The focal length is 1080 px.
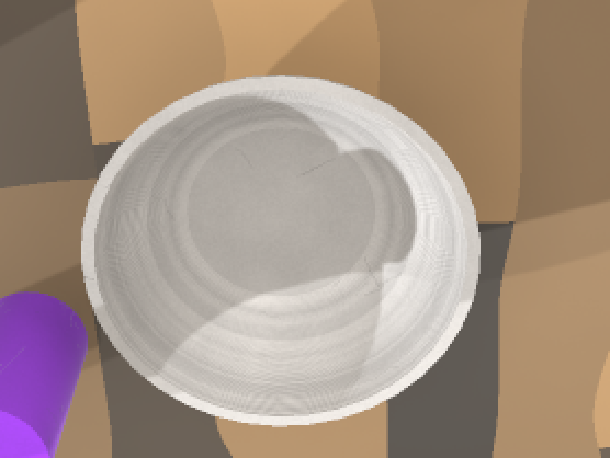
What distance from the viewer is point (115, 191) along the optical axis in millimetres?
249

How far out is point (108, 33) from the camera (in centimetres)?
25.7

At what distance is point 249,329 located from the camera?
0.28 m

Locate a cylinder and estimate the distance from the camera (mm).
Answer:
[7,402], 247 mm

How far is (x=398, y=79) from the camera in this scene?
263 millimetres

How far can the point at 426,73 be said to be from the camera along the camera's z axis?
10.33 inches

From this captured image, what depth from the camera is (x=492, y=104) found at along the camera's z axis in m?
0.27

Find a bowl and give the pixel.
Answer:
(279, 250)

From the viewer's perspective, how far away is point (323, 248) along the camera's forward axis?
27.9 cm

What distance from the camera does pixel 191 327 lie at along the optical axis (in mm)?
278
